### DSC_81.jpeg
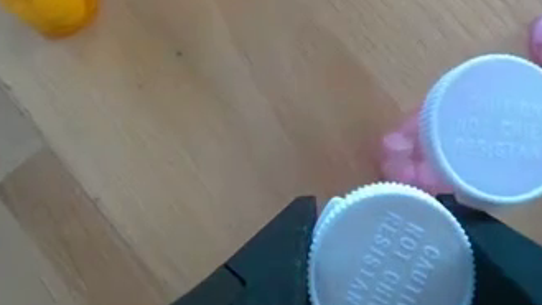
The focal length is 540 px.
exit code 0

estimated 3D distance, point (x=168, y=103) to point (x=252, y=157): 1 inch
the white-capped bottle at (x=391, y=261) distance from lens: 3 inches
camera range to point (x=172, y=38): 6 inches
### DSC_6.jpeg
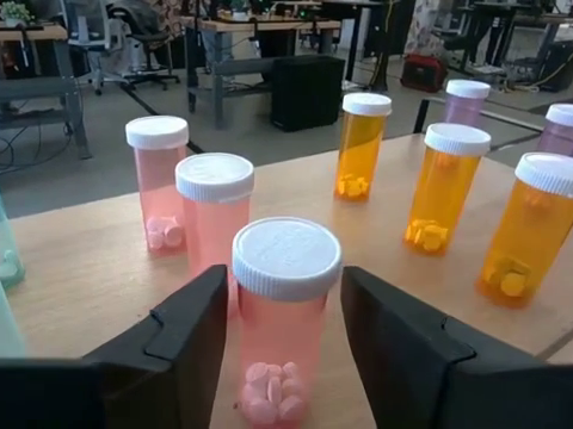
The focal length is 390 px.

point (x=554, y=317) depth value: 7 inches
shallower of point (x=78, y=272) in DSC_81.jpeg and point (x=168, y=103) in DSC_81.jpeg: Point (x=168, y=103) in DSC_81.jpeg
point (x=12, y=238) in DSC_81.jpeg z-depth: 12 inches
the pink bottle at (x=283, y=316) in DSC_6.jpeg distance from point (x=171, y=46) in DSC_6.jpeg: 160 inches
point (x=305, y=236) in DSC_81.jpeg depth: 3 inches
